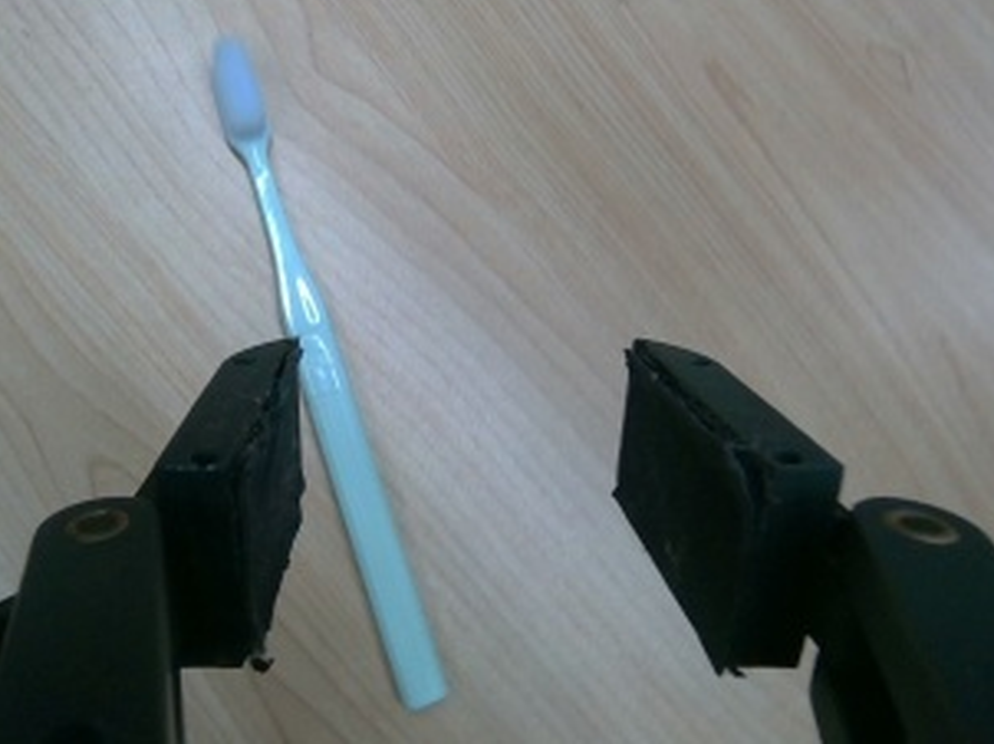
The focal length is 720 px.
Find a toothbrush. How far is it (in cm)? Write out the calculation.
Pixel: (363, 505)
Opposite edges: (220, 45), (427, 701)
Size in pixels = sqrt((427 - 220)**2 + (701 - 45)**2) = 688 px
Real size ~ 18.8 cm
Distance = focal length * real size / size in pixels = 720 * 18.8 / 688 = 19.7 cm
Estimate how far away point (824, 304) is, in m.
0.23
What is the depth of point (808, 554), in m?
0.07
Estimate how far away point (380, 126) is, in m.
0.21
